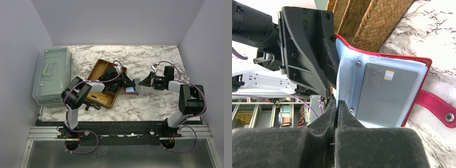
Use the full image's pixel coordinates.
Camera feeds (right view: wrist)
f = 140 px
The distance from the camera to the holder at pixel (421,63) is 13.6 centimeters.
The depth of the spot at (264,74) exceeds that of the grey VIP card at pixel (386,94) by 35.2 centimeters.
The distance between the lens and the spot at (397,36) is 22.6 centimeters.
The Euclidean distance from the holder at pixel (421,63) to the spot at (447,8) measures 7.8 centimeters.
